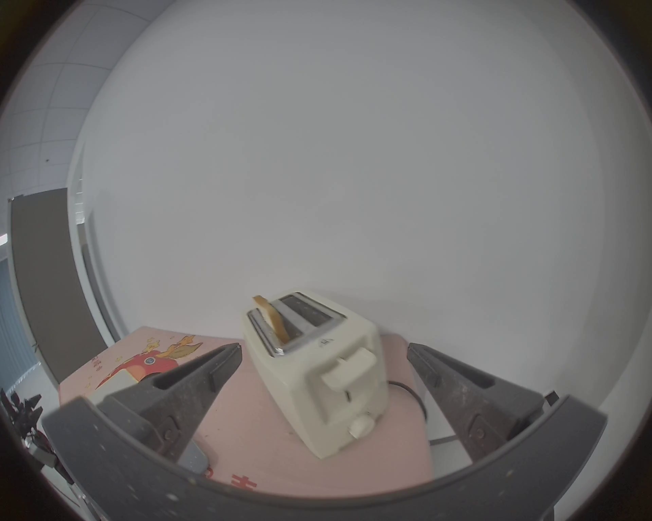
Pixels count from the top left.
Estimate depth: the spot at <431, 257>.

32.6 centimetres

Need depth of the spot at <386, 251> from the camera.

33.9 centimetres

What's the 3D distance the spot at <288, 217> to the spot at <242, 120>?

26.2 centimetres

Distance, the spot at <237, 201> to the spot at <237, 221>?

4.6 centimetres

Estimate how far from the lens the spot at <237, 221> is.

37.4 centimetres

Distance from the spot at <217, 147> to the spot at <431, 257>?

54.8 centimetres

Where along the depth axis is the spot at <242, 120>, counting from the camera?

31.2 centimetres

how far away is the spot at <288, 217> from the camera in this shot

35.2 centimetres

